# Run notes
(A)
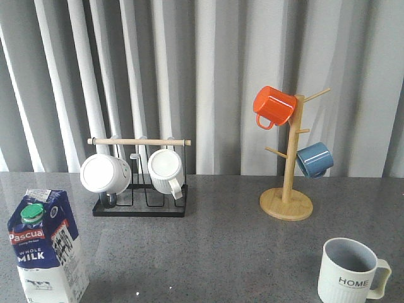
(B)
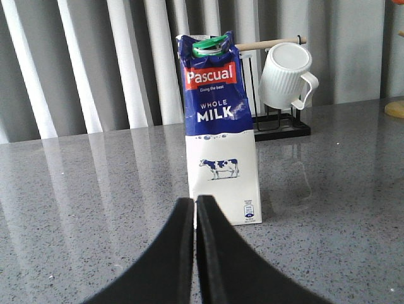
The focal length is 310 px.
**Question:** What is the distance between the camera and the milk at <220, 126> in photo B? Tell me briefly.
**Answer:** 294 millimeters from the camera.

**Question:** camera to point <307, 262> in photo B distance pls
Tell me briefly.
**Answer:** I'd estimate 274 millimeters.

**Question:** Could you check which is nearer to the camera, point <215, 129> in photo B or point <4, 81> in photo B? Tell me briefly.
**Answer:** Point <215, 129> in photo B is the nearer one.

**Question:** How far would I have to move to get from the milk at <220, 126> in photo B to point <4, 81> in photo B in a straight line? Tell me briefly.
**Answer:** Just about 679 millimeters.

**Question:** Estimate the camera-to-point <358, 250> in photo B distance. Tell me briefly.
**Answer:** Looks like 281 millimeters.

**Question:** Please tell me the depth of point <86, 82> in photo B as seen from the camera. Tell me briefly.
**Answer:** Maybe 722 millimeters.

